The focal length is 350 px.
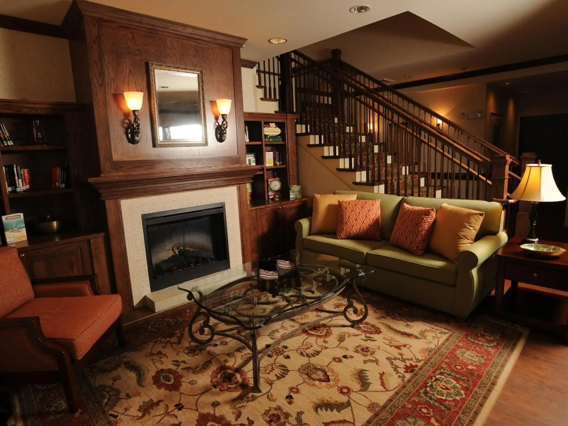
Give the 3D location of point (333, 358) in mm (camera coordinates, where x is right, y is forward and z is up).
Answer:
(342, 2427, -1008)

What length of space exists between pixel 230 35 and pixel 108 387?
3356mm

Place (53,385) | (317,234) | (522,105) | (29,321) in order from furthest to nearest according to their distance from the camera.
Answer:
(522,105), (317,234), (53,385), (29,321)

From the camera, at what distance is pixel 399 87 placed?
753 centimetres

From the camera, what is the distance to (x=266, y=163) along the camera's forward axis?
484 cm

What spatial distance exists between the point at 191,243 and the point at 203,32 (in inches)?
87.3

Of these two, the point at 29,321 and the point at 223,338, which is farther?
the point at 223,338

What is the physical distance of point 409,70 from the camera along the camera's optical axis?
20.7 feet

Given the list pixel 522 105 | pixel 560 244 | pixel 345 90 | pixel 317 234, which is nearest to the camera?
pixel 560 244

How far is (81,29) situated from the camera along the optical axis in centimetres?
296

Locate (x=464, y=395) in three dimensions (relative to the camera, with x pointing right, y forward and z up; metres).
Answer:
(1.05, 2.02, -1.06)

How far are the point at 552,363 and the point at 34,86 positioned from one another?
4.64 m

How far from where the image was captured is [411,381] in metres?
2.15

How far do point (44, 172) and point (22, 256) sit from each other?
90 cm

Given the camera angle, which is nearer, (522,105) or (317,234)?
(317,234)

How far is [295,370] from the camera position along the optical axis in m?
2.32

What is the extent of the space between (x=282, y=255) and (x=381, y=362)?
128 centimetres

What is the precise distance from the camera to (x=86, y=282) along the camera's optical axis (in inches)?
103

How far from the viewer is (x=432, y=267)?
291cm

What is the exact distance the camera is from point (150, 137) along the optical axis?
333cm

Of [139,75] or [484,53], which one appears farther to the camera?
[484,53]

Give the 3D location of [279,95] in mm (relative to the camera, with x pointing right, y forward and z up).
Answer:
(-65, 5193, 1758)

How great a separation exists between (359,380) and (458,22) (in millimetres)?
3948
